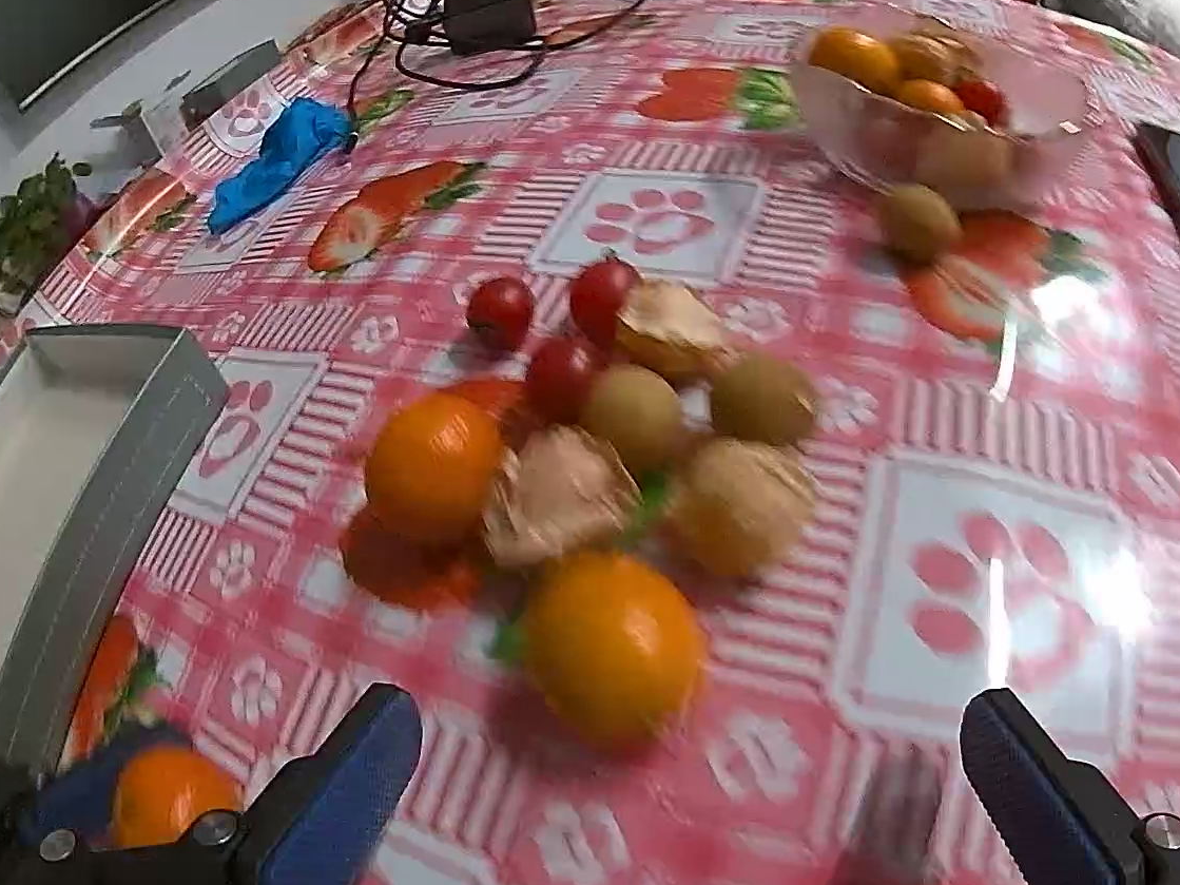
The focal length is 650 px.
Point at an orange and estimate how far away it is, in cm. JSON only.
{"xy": [613, 640], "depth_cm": 11.0}
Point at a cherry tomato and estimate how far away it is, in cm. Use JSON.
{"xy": [501, 307], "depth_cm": 18.0}
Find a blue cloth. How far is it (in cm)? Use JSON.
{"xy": [308, 127], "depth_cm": 29.1}
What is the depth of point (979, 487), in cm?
15.2
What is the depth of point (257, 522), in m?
0.167
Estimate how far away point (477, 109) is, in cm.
30.3
